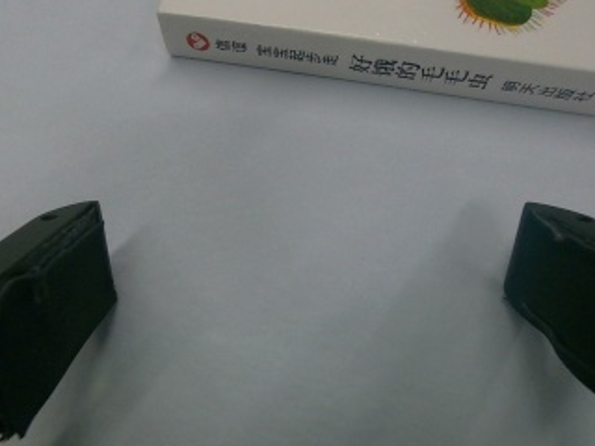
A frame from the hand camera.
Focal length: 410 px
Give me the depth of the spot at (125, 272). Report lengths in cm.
8.8cm
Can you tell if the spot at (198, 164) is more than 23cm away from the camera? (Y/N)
N
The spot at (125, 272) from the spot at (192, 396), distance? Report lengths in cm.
3.0cm
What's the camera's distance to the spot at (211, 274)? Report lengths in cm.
8.9cm
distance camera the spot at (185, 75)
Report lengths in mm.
119mm
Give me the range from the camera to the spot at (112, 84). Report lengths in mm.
116mm
